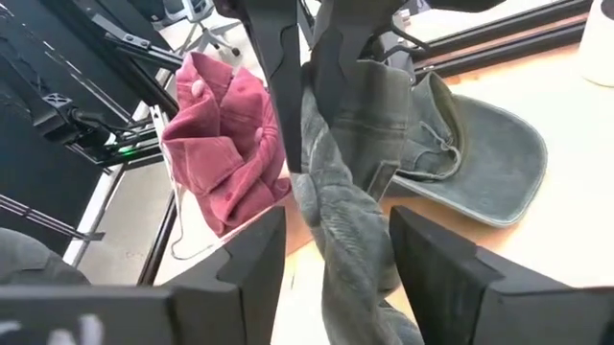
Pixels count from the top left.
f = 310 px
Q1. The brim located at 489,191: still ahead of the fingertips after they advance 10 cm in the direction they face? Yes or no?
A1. yes

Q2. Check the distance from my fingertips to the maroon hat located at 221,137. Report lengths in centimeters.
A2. 22.2

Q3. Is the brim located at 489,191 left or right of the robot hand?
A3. right

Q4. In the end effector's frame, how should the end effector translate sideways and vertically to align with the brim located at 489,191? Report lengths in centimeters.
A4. 18.1 to the right, 7.5 down

